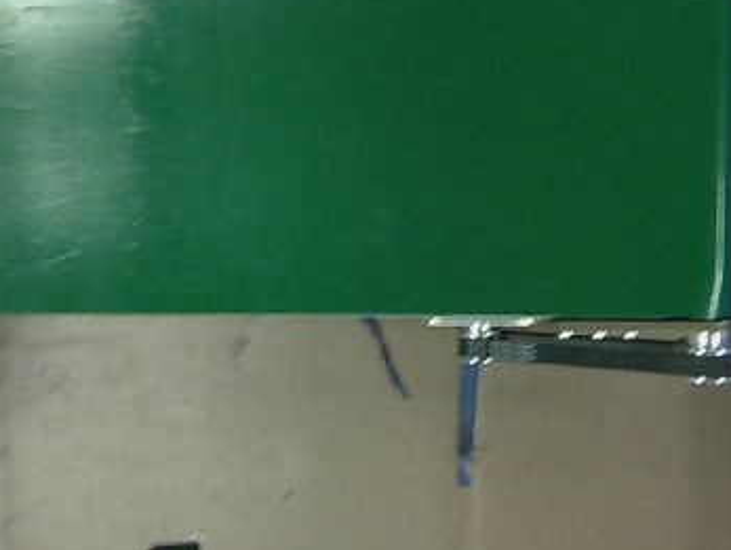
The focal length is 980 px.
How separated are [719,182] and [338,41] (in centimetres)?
17.3

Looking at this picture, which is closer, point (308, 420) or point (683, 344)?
point (683, 344)

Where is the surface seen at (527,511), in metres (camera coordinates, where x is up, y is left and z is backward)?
(-0.122, -0.084, -0.513)

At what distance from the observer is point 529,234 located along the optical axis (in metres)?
0.418

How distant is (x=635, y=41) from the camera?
400 mm

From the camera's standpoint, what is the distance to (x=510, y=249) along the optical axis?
0.420 meters

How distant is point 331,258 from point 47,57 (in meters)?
0.149

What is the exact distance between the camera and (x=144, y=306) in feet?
1.436

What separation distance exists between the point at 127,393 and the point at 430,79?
237mm

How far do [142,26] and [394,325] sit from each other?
19.2cm

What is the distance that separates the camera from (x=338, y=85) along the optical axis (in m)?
0.415

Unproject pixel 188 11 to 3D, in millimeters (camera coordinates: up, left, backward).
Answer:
(112, 75, -415)

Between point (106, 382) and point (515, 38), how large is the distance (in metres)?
0.277

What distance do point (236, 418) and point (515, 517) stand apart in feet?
0.502

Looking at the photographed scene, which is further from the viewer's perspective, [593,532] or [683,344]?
[593,532]

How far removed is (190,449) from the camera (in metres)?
0.525

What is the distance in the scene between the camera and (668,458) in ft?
1.644

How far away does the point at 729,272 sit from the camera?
0.412 m

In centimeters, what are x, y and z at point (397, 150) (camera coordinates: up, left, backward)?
(5.3, -1.4, -41.8)

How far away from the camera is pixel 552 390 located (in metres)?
0.501

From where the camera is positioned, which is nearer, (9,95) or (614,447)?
(9,95)
